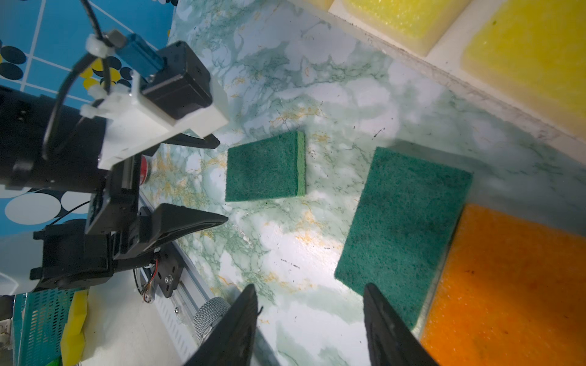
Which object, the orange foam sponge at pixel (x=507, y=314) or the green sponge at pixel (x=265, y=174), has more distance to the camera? the green sponge
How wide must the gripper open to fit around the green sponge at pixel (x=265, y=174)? 6.9 centimetres
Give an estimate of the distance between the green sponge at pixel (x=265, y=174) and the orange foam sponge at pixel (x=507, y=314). 22.3 centimetres
